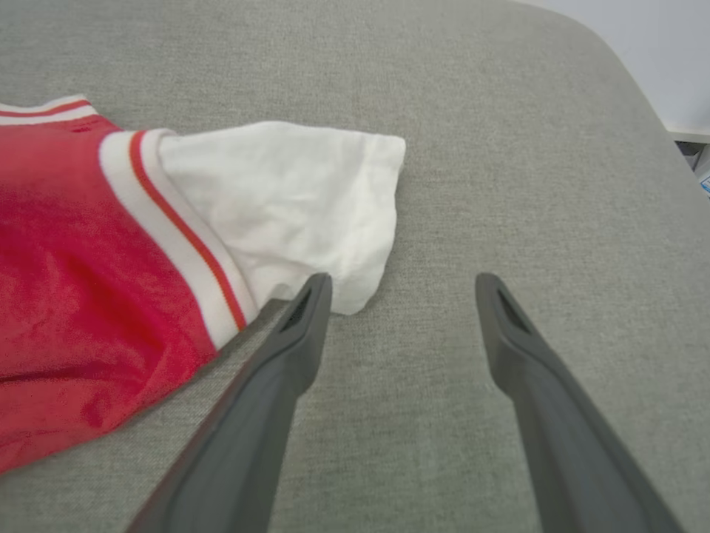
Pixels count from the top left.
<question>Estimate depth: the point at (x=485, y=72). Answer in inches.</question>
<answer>9.8 inches</answer>
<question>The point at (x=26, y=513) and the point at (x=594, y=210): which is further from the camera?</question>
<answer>The point at (x=594, y=210)</answer>
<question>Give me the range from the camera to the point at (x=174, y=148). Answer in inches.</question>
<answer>5.0 inches</answer>
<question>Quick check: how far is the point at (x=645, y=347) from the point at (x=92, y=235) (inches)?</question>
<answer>9.4 inches</answer>
